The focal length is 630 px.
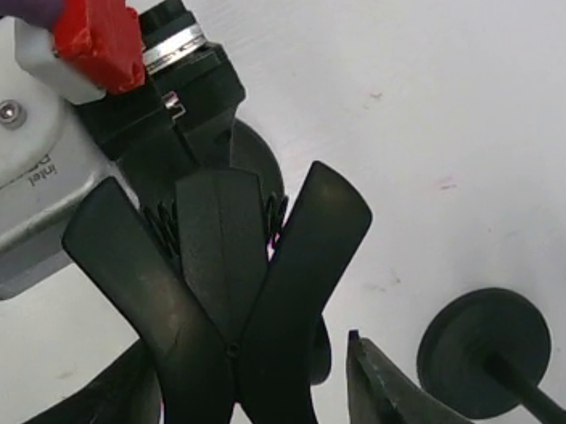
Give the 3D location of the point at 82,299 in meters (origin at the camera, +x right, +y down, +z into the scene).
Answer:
(-0.135, 0.059, 0.422)

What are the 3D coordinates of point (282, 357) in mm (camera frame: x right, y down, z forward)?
(0, 26, 110)

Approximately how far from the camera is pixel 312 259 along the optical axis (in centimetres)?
11.3

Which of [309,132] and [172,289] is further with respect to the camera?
[309,132]

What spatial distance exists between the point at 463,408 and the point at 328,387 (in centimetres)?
11.2

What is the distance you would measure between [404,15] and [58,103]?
13.34 inches

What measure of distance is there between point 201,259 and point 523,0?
402 mm

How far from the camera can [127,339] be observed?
43.4cm

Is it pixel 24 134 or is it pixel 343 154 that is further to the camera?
pixel 343 154

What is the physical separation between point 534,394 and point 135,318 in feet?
1.28

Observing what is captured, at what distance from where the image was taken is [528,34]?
0.45 m

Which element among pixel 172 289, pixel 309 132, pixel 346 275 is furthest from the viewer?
pixel 346 275

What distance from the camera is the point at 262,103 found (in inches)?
16.46

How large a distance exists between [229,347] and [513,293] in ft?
1.38

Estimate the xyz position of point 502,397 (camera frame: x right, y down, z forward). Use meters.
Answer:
(0.175, 0.148, 0.491)

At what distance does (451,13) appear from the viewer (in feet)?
1.42

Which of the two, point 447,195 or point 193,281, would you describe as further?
point 447,195

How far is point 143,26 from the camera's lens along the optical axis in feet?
0.59

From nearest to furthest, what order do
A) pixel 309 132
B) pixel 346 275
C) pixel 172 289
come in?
pixel 172 289
pixel 309 132
pixel 346 275

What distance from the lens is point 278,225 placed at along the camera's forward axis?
12.2 cm

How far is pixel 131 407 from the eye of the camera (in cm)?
10.6

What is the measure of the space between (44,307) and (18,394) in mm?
67

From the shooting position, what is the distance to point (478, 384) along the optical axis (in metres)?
0.48
